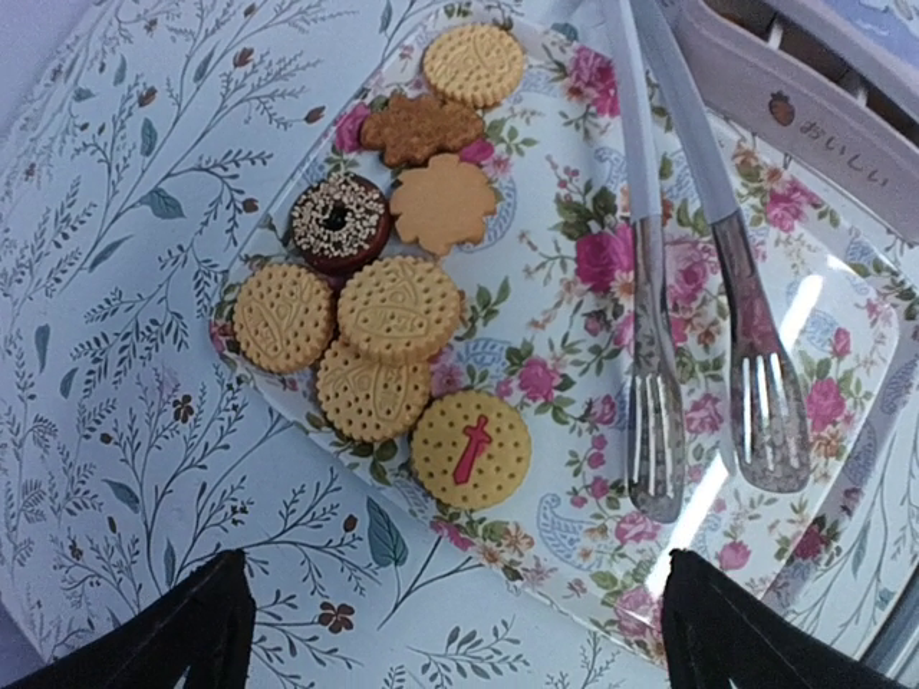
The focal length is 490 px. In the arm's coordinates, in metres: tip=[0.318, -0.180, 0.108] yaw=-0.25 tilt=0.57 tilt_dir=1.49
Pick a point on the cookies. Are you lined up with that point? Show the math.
Cookies: at (389, 323)
Going straight down, the gripper lands at: (483, 495)
Gap right in the picture ≈ -0.034 m
Gap up in the picture ≈ 0.067 m
Picture right, in the arm's axes = (cos(yaw), sin(yaw)) = (cos(-0.25), sin(-0.25)) = (0.969, -0.247)
Picture up, in the arm's axes = (-sin(yaw), cos(yaw)) = (0.247, 0.969)
Move = gap right × picture right + gap up × picture up = -0.034 × (0.969, -0.247) + 0.067 × (0.247, 0.969) = (-0.016, 0.073) m
Target = tip + move = (0.318, -0.180) + (-0.016, 0.073) = (0.302, -0.107) m
Length of the move = √((-0.016)² + 0.073²) = 0.075 m
Lined up (within 0.02 m)? 0.075 ≥ 0.02, so no
